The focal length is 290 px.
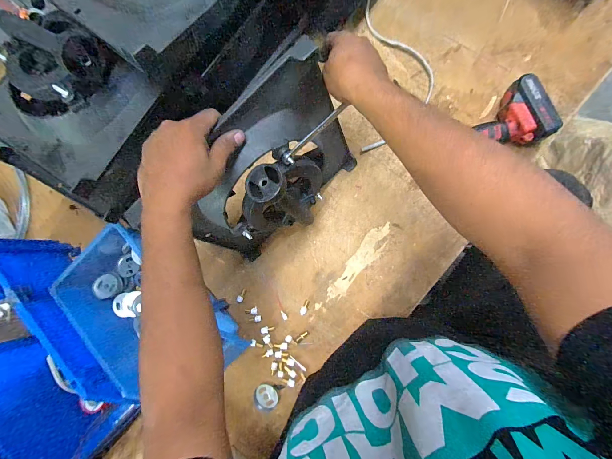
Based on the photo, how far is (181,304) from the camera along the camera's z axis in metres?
0.302

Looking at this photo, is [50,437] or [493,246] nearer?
[493,246]

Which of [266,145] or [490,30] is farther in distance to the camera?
[490,30]

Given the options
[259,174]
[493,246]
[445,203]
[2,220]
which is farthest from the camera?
[2,220]

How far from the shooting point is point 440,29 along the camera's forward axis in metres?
0.579

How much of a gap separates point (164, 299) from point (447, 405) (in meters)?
0.263

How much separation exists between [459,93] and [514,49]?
12.1 cm

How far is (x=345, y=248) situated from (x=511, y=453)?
0.444 metres

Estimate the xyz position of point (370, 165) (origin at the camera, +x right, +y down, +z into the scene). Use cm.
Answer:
(13.0, -12.9, 58.0)

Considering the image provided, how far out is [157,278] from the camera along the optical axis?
293 millimetres

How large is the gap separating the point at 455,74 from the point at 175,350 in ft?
2.183

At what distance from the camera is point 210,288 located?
612 millimetres

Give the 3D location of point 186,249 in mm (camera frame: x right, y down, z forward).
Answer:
(-129, 22, 310)

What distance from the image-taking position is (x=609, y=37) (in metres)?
0.520

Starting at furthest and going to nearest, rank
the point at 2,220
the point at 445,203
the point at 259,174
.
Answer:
1. the point at 2,220
2. the point at 259,174
3. the point at 445,203

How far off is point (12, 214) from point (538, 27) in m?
1.265

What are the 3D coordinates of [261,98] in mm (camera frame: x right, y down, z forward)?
(-54, -159, 352)

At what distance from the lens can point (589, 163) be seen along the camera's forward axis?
0.839m

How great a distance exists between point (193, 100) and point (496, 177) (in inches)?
16.52

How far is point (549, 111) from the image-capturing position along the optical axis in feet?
1.517

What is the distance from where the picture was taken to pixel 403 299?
549 mm

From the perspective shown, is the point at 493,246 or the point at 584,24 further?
the point at 584,24

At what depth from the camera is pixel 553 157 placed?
93.9 centimetres
